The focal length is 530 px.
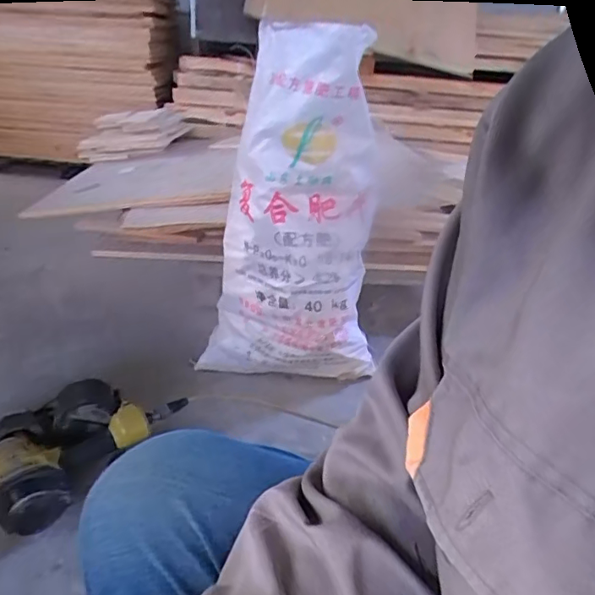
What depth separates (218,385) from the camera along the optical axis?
1.431 meters

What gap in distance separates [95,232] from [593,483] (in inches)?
64.57

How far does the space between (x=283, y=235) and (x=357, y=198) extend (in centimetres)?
20.0

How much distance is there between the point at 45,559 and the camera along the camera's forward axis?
0.899 meters

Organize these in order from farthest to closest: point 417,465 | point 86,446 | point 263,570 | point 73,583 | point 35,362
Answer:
1. point 35,362
2. point 86,446
3. point 73,583
4. point 263,570
5. point 417,465

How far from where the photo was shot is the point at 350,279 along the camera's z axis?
1317 millimetres

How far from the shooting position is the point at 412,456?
266 mm

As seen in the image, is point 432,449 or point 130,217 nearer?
point 432,449

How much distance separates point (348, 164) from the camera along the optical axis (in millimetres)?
1202

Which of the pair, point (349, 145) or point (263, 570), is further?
point (349, 145)

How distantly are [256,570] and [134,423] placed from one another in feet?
2.778

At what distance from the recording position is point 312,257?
1.248 metres

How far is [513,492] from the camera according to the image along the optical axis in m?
0.210

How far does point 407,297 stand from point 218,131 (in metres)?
1.349

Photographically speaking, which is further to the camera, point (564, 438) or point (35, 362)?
point (35, 362)

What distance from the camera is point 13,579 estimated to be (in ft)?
2.795

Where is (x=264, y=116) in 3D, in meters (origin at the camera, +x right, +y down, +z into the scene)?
(-0.075, -0.410, 1.209)

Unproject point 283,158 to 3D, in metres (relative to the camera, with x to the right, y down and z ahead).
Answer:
(-0.031, -0.311, 1.196)

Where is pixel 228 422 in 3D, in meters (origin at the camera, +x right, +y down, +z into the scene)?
(-0.156, 0.283, 1.213)

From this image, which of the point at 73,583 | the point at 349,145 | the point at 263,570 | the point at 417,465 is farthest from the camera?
the point at 349,145

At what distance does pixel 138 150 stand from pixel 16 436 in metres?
1.501

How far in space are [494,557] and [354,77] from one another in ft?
3.563

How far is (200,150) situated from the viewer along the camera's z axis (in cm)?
237.7
